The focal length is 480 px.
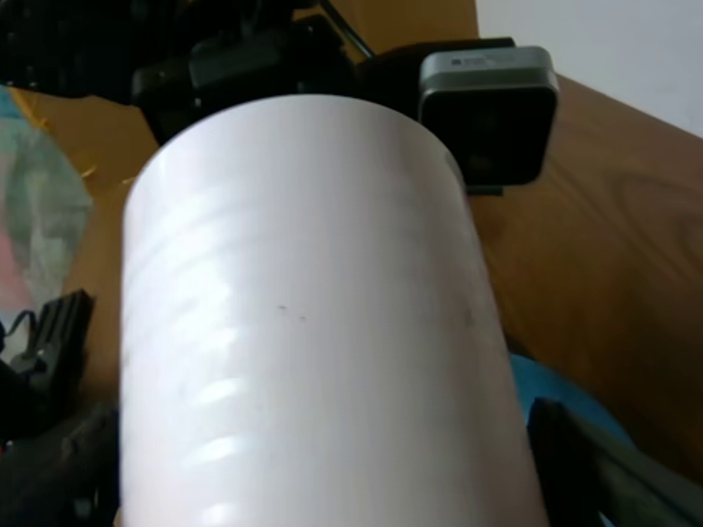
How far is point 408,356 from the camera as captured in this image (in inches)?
2.64

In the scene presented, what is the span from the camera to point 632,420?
33.6 cm

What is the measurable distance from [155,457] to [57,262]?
105.0cm

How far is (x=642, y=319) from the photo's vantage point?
0.391 m

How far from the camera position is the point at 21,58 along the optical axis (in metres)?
0.182

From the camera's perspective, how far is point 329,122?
0.276ft

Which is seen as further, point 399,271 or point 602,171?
point 602,171

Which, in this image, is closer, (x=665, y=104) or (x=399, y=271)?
(x=399, y=271)

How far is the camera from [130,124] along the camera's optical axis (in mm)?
849

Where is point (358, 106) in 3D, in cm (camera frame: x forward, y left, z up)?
(8.9, -0.1, 2.9)

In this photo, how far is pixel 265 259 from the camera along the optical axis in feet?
0.234

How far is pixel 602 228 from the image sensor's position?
474 mm

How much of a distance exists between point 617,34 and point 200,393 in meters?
0.677

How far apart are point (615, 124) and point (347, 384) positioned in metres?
0.642

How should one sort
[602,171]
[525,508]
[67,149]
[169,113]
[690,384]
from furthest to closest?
[67,149]
[602,171]
[690,384]
[169,113]
[525,508]

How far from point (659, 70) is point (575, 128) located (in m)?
0.099

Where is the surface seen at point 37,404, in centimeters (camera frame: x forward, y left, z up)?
(46.4, 31.8, -14.3)

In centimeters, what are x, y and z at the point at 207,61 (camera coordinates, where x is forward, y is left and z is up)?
(13.5, 4.1, 5.8)

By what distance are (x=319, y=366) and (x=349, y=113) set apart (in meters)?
0.046

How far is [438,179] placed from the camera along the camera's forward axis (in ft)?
0.296

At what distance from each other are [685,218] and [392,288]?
1.591 ft

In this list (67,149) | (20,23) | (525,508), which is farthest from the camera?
(67,149)
